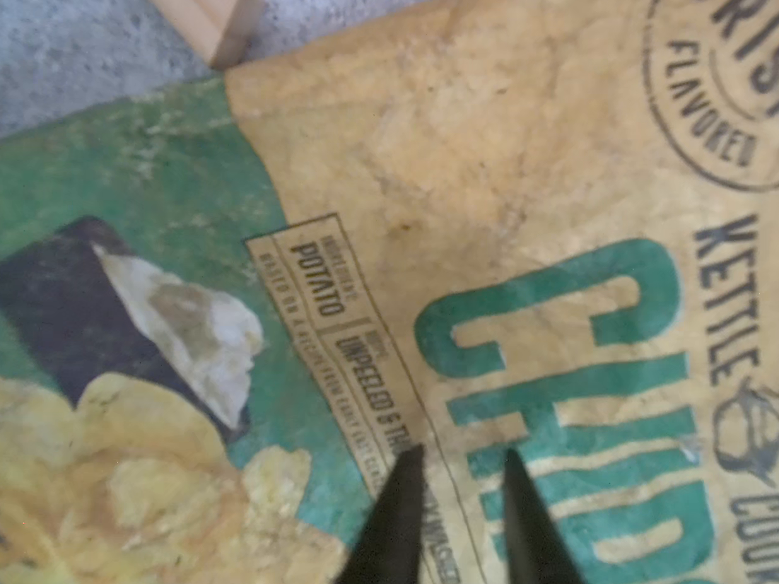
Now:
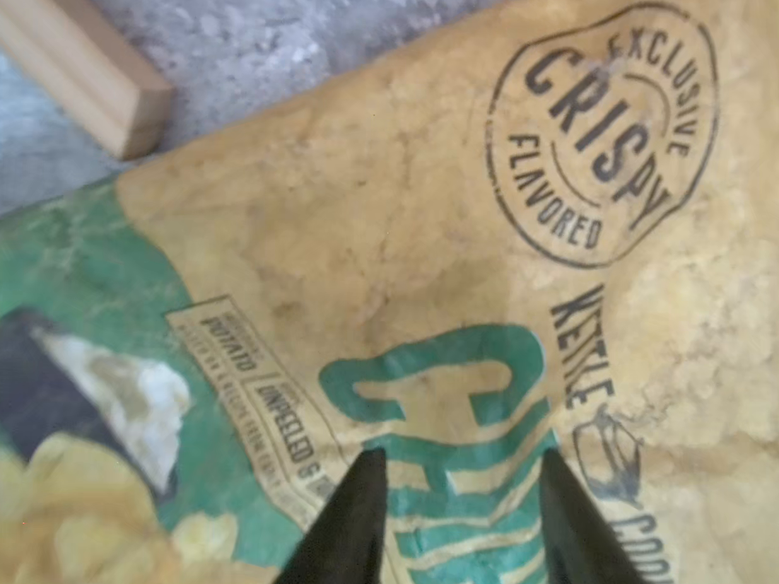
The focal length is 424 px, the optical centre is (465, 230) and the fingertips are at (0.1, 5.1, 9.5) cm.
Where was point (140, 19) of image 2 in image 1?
out of view
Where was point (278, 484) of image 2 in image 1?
[356, 425]
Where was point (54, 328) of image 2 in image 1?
[119, 248]
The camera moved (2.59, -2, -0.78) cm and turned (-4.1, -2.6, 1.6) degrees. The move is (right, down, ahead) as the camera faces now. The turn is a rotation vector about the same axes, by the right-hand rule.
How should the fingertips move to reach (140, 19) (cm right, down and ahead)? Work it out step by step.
Match in image 1: out of view, so can't triangulate
Depth ≈ 9.1 cm
Right of the camera ≈ -7.0 cm
Down from the camera ≈ -4.2 cm
From the fingertips = (right, down, depth) - fingertips = (-7.0, -4.2, 9.1) - (0.1, 5.1, 9.5) = (-7.1, -9.3, -0.4) cm
If I closed now, would that point be between the fingertips? no
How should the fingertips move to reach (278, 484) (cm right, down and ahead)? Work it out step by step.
Match in image 1: (356, 425)
Lens distortion: small
Without the rotation = (356, 425) rotated by (4.1, 2.6, -1.6) degrees = (384, 390)
Shift in x = 384 - 278 = 106 px
Pixels from centre = 384 - 465 = -81 px
Depth = (focal length × move right - pixels from centre × move ahead) / shift = (424 × 2.59 - (-81) × (-0.78)) / 106 = (1098.16 - 63.18) / 106 = 1034.98 / 106 = 9.8 cm
Right of the camera ≈ -4.3 cm
Down from the camera ≈ 5.5 cm
From the fingertips = (right, down, depth) - fingertips = (-4.3, 5.5, 9.8) - (0.1, 5.1, 9.5) = (-4.4, 0.4, 0.3) cm
If I closed now, would that point be between the fingertips? maybe
